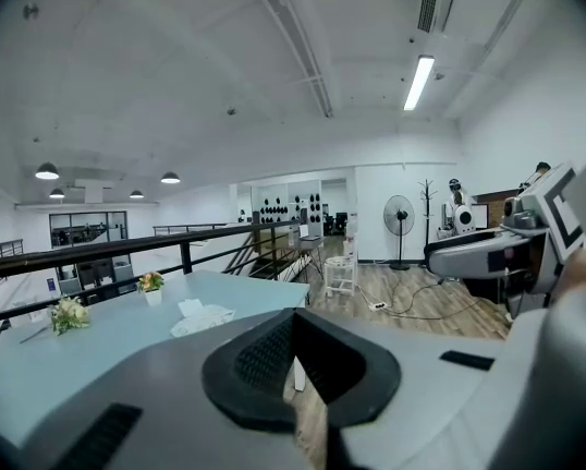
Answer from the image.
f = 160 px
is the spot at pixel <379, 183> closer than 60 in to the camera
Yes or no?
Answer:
no
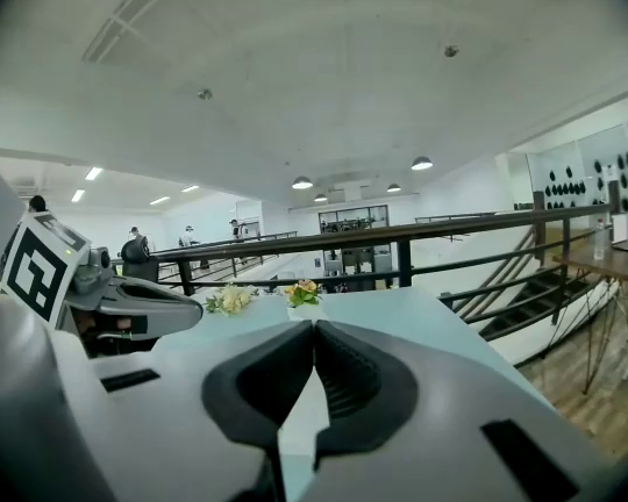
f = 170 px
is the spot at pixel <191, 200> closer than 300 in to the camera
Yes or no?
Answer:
yes
